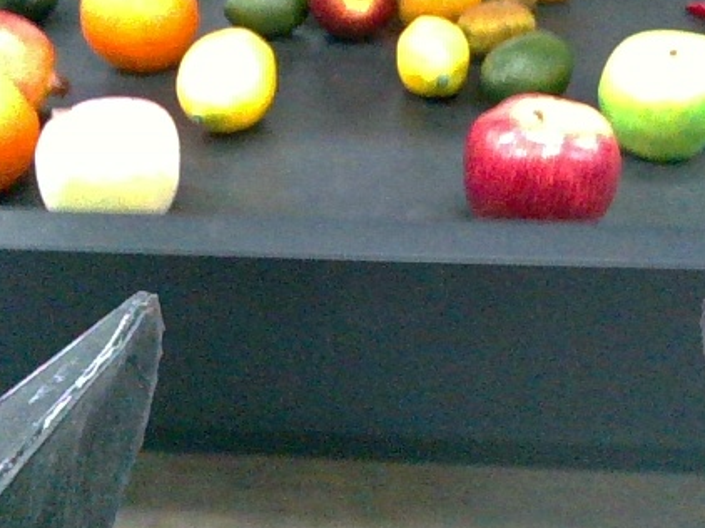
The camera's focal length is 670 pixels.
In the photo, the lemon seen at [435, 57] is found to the right of the gripper.
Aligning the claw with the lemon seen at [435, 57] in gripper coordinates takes 38 mm right and 112 mm down.
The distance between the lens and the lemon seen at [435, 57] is 512 mm.
